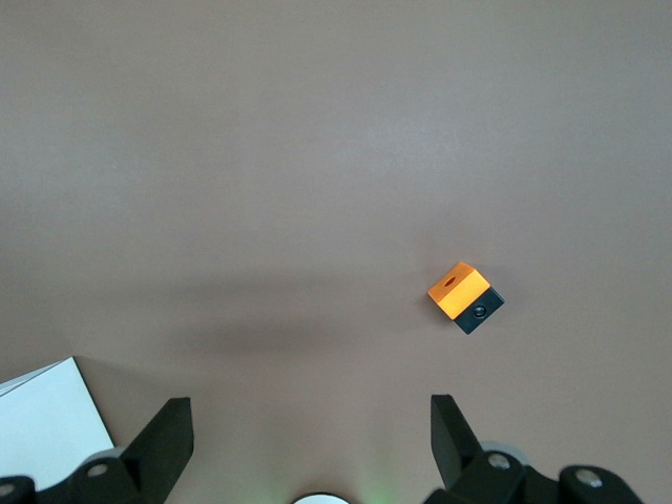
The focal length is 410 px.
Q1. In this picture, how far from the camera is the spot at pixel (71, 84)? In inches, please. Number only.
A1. 23.9

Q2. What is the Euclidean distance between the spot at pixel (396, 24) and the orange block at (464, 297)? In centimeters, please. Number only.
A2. 40.5

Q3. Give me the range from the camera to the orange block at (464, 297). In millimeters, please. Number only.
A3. 567

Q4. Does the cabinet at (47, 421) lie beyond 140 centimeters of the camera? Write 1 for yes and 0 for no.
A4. 0

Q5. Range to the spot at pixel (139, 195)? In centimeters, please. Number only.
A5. 63.0

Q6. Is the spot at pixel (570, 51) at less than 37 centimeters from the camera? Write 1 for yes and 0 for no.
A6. 0

